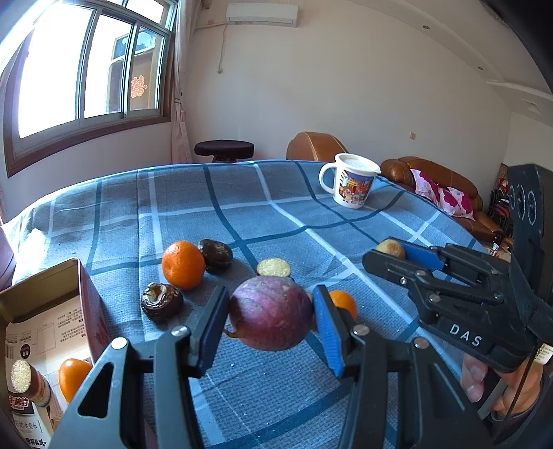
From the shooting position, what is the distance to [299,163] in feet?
1.521

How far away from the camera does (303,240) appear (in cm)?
29.5

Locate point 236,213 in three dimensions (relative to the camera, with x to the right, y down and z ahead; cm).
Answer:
(-5.5, -3.7, 34.3)

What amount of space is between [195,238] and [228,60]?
249.6 cm

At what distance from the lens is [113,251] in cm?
22.2

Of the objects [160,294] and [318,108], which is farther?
[318,108]

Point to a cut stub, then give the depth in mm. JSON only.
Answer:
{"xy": [272, 267], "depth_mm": 201}

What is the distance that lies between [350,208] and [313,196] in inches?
3.33

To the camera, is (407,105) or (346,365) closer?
(346,365)

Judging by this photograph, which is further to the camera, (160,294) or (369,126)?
(369,126)

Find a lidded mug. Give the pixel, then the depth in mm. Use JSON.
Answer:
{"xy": [351, 184], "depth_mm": 391}

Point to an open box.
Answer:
(45,311)

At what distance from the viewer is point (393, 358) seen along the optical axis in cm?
6.1

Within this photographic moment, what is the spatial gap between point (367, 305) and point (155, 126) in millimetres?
2161

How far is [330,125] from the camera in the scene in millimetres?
2129

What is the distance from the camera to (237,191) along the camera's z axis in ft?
1.234

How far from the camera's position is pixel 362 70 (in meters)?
1.707

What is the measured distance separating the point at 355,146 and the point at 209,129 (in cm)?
173.4

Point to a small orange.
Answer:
[341, 302]

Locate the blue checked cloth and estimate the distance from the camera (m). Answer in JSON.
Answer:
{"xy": [241, 214], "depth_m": 0.343}

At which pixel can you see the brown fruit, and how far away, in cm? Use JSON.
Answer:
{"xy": [390, 249], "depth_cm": 14.2}

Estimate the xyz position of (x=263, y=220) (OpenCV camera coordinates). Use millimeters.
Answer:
(-10, -25, 332)

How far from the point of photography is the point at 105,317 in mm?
146
